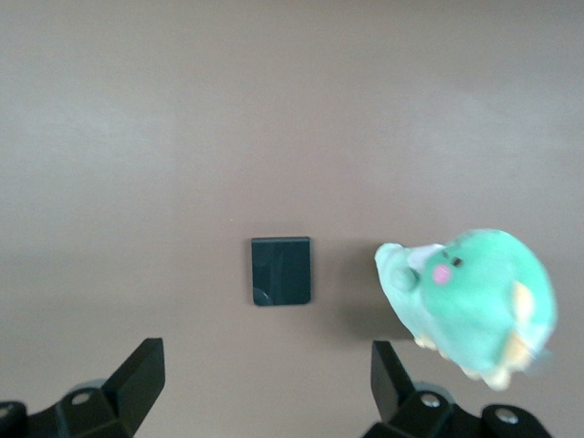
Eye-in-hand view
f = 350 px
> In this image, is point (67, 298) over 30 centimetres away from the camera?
yes
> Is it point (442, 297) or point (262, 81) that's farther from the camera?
point (262, 81)
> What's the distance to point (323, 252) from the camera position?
44.6 centimetres
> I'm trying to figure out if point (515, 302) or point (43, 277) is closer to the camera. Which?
point (515, 302)
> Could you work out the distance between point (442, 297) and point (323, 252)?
17.1 centimetres
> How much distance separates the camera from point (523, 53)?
43.6 centimetres
